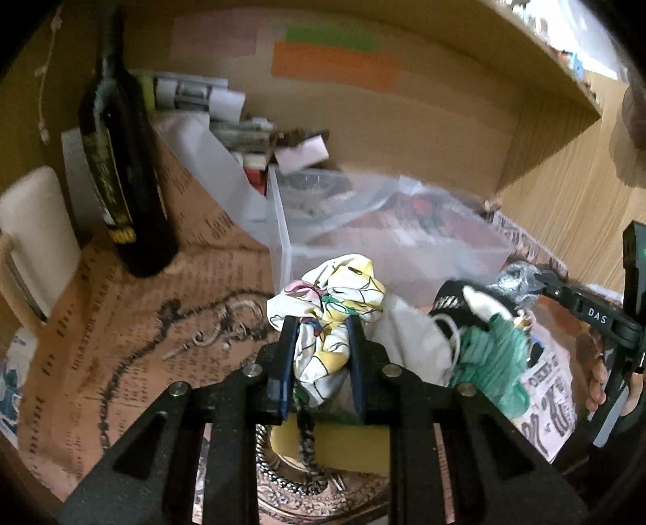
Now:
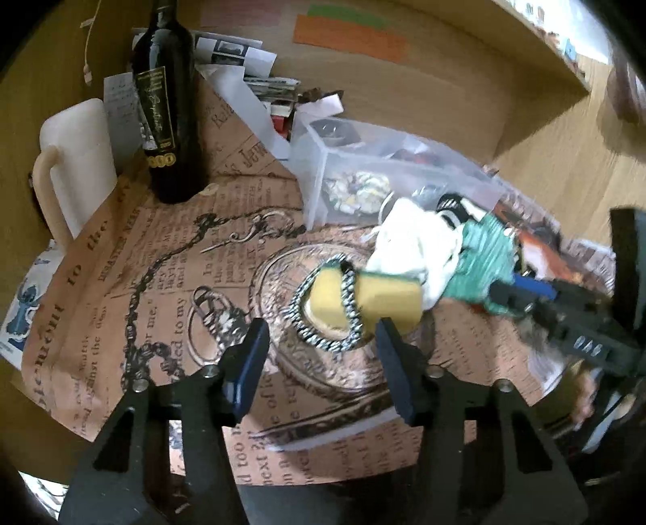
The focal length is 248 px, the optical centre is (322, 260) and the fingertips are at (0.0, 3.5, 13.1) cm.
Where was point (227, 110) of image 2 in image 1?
[186, 174]
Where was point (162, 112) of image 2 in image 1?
[112, 184]
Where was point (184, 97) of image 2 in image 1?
[138, 161]
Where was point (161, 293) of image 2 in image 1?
[128, 405]
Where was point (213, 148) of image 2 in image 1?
[178, 216]
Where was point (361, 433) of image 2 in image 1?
out of view
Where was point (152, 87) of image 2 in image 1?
[100, 155]
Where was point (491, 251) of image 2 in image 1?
[496, 366]
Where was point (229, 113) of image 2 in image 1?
[188, 177]
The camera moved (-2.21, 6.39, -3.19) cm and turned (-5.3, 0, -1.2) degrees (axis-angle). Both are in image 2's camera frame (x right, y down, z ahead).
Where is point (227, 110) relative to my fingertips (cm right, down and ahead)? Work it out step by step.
Same point in image 1: (186, 174)
Lens distortion: large, but it has little effect on this depth
With the camera's turn undone = (186, 174) rotated by (5.3, 0, 1.2) degrees = (183, 144)
Parallax in x = 183 - 227 = -44 px
Pixels from centre = 183 - 322 = -139 px
Depth = (focal length · move right - pixels from centre · move ahead) / parallax = (248 · (-2.21) - (-139) · (-3.19)) / (-44) = (-548.08 - 443.41) / (-44) = -991.49 / (-44) = 22.5 cm
Right of the camera ≈ -10.6 cm
Down from the camera ≈ -16.8 cm
From the fingertips = (right, down, depth) - fingertips = (-10.6, -16.8, 22.5) - (0.0, 3.5, 13.1) = (-10.6, -20.3, 9.4) cm
Would the fingertips close on that exact spot? no
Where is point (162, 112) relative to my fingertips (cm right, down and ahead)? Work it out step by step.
Same point in image 1: (112, 184)
Lens distortion: too large to triangulate
Estimated depth ≈ 17.6 cm
Right of the camera ≈ -16.1 cm
Down from the camera ≈ -14.8 cm
From the fingertips = (right, down, depth) - fingertips = (-16.1, -14.8, 17.6) - (0.0, 3.5, 13.1) = (-16.1, -18.3, 4.5) cm
Would the fingertips close on that exact spot? no
